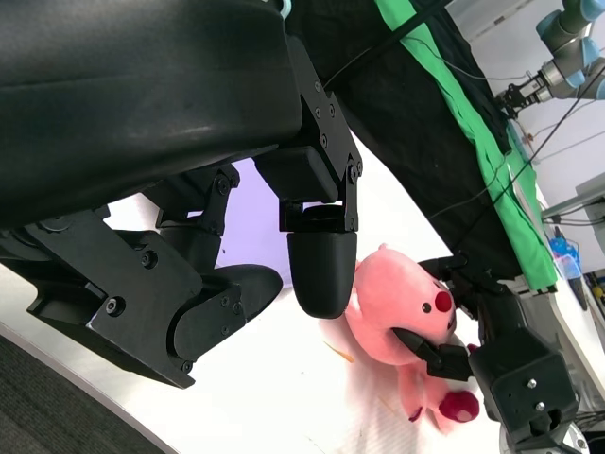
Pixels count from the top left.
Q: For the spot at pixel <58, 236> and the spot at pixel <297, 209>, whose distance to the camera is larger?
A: the spot at pixel <297, 209>
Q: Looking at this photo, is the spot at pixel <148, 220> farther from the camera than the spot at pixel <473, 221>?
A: no
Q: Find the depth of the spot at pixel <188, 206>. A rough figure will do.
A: roughly 13 centimetres
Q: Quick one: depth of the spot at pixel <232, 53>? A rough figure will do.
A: roughly 7 centimetres
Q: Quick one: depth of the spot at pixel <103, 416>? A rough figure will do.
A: roughly 79 centimetres
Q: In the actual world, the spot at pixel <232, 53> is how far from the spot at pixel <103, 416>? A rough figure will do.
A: roughly 94 centimetres
